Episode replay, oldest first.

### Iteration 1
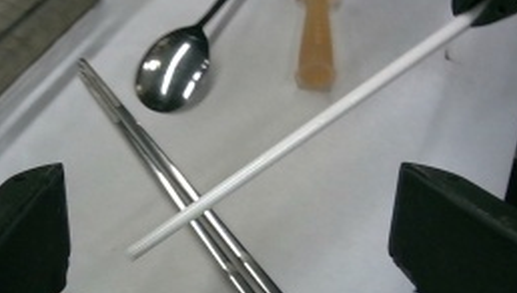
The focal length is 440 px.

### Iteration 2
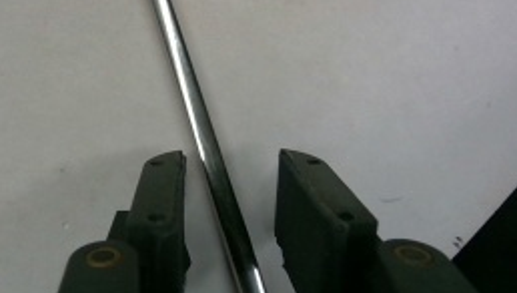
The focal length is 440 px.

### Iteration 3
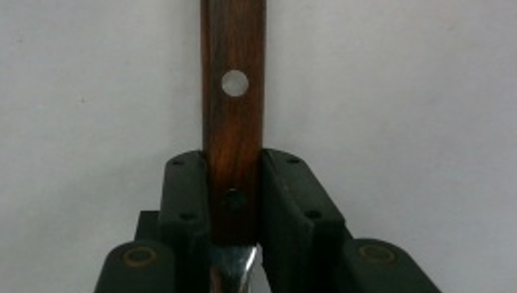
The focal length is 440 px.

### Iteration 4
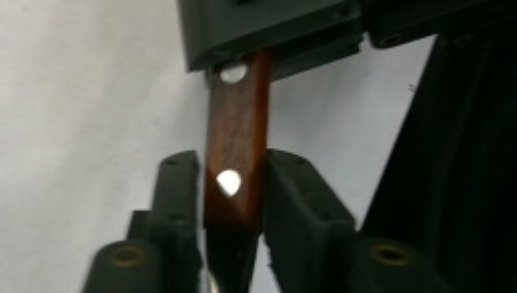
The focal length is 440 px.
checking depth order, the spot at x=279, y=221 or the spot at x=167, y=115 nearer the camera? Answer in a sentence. In this photo, of the spot at x=279, y=221 and the spot at x=167, y=115, the one closer to the camera is the spot at x=279, y=221.
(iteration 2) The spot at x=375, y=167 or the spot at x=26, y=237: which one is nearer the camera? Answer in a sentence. Comparing the spot at x=375, y=167 with the spot at x=26, y=237, the nearer to the camera is the spot at x=26, y=237.
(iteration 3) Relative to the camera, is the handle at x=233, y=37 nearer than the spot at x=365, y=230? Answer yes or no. yes
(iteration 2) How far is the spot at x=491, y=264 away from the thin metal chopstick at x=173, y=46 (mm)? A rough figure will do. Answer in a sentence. The real-world distance between the spot at x=491, y=264 and the thin metal chopstick at x=173, y=46 is approximately 103 mm.
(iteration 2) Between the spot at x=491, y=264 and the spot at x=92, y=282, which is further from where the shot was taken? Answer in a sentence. Of the two, the spot at x=92, y=282 and the spot at x=491, y=264, the farther is the spot at x=491, y=264.
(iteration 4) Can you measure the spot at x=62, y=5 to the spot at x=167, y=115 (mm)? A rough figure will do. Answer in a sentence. Measured in 3D, the distance from the spot at x=62, y=5 to the spot at x=167, y=115 is 51 mm.
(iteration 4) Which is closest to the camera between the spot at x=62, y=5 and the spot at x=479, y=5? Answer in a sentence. Between the spot at x=62, y=5 and the spot at x=479, y=5, the lens is nearest to the spot at x=479, y=5.
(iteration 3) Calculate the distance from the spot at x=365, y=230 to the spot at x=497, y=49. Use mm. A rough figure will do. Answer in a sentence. Measured in 3D, the distance from the spot at x=365, y=230 to the spot at x=497, y=49 is 58 mm.
